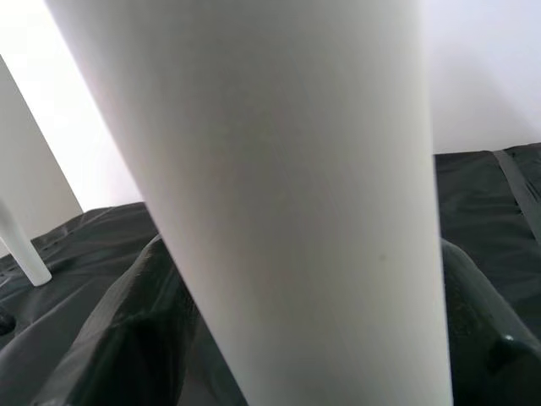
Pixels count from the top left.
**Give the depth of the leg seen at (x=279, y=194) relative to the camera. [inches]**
2.1 in from the camera.

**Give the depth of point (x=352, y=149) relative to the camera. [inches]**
2.0 in from the camera.

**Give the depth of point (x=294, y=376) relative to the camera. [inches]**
2.4 in from the camera.

